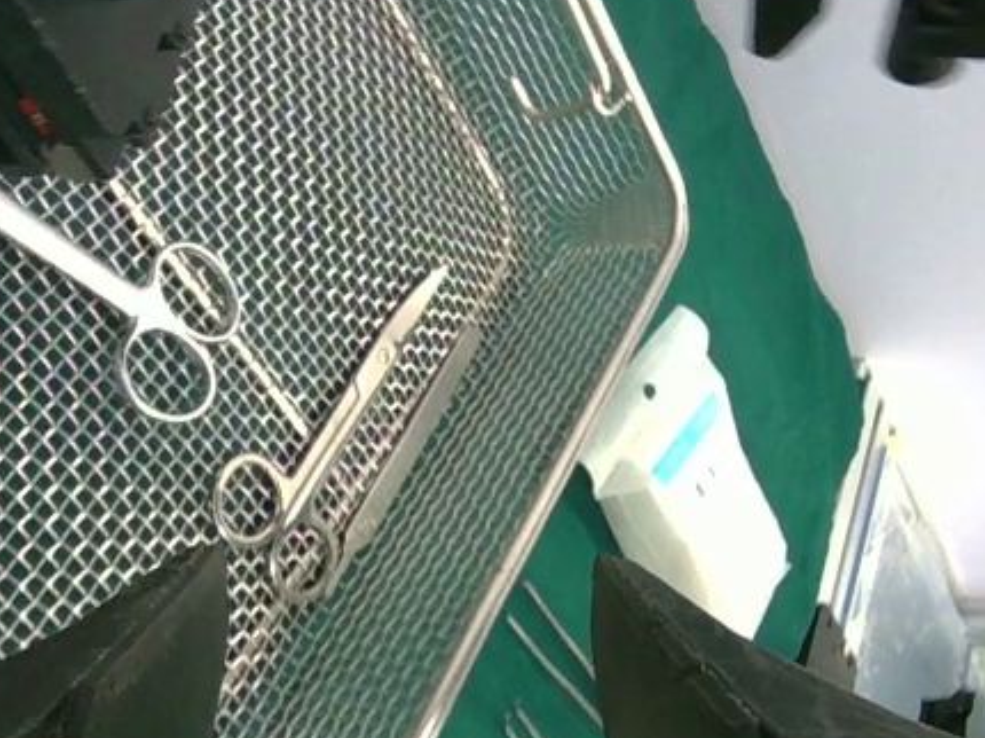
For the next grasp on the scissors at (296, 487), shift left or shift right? left
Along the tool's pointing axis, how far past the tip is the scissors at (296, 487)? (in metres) approx. 0.107 m
